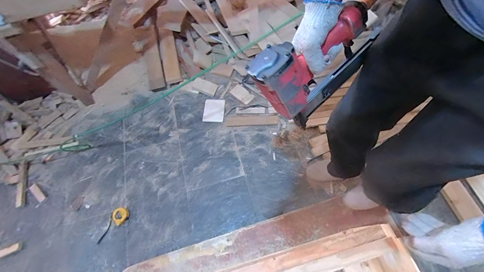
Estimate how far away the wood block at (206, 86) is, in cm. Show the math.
Edge pixels: (191, 82), (216, 92)
Physical size ≈ 16.6 cm
Size in the image = √((216 - 191)² + (92 - 82)²) = 27 px
Focal length ≈ 210 px
Distance from the camera = focal length × physical size / size in the image = 210 × 16.6 / 27 = 129.1 cm
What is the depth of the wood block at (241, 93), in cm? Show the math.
Edge pixels: (233, 87), (250, 101)
Physical size ≈ 13.4 cm
Size in the image = √((250 - 233)² + (101 - 87)²) = 22 px
Distance from the camera = focal length × physical size / size in the image = 210 × 13.4 / 22 = 127.9 cm
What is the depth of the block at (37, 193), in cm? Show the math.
Edge pixels: (31, 185), (43, 200)
Physical size ≈ 9.9 cm
Size in the image = √((43 - 31)² + (200 - 185)²) = 19 px
Distance from the camera = focal length × physical size / size in the image = 210 × 9.9 / 19 = 109.4 cm
